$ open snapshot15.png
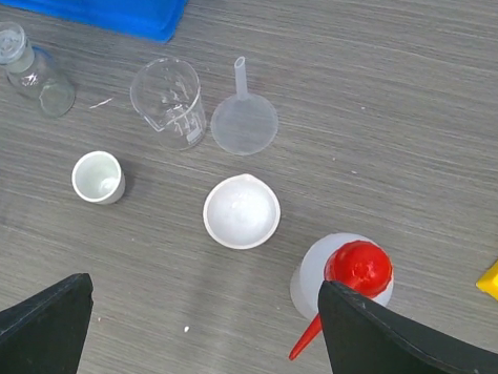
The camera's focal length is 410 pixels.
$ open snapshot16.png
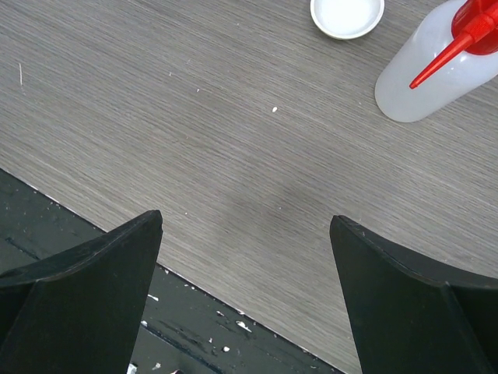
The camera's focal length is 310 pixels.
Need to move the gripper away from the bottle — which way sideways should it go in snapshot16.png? Left
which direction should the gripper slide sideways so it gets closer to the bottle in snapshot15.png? Left
